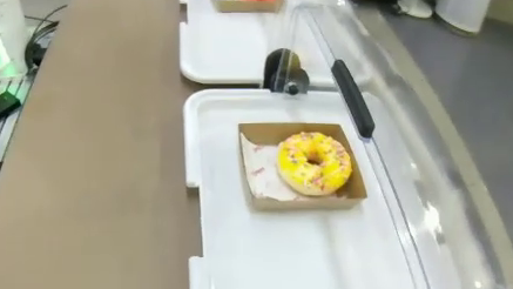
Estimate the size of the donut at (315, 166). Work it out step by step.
True size ~ 9.1 cm
Opposite edges: (277, 164), (350, 164)
Apparent size = 350 - 277 = 73 px
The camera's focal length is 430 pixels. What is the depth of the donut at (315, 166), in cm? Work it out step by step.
Depth = focal length * true size / apparent size = 430 * 9.1 / 73 = 53.6 cm
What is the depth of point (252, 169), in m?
0.53
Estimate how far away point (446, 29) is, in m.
2.62
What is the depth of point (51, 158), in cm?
55.9
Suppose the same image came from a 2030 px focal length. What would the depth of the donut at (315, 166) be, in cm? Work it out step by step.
Depth = focal length * true size / apparent size = 2030 * 9.1 / 73 = 253.1 cm
